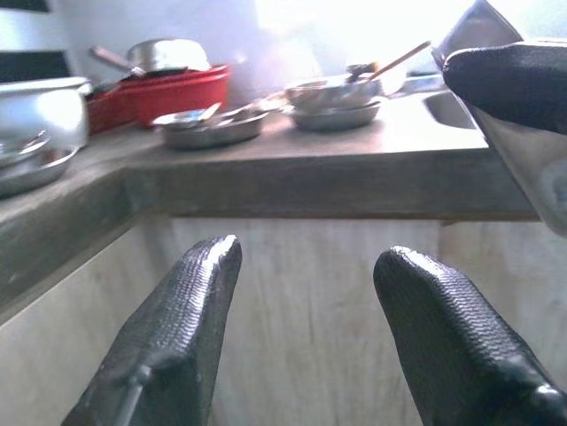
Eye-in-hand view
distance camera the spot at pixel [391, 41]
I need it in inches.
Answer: I'd estimate 33.3 inches.
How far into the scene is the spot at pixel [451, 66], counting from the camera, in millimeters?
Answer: The spot at pixel [451, 66] sits about 154 millimeters away.
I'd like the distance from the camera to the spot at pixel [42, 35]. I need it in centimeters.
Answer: I'd say 96.8 centimeters.
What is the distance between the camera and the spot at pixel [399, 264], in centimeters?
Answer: Roughly 9.0 centimeters.
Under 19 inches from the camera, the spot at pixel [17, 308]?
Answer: Yes.
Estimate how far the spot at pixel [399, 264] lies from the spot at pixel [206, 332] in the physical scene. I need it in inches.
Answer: 2.0 inches
